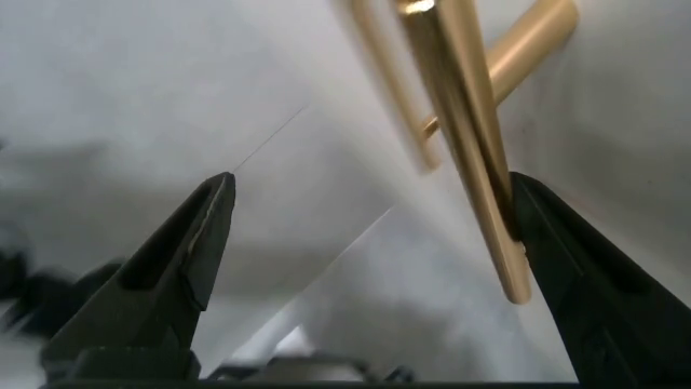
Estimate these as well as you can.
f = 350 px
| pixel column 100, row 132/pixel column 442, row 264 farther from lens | pixel column 442, row 264 |
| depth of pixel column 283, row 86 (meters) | 0.527 |
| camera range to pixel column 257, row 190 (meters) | 0.625 |
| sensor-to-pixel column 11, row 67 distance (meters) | 0.385 |
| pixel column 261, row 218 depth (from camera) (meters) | 0.666 |
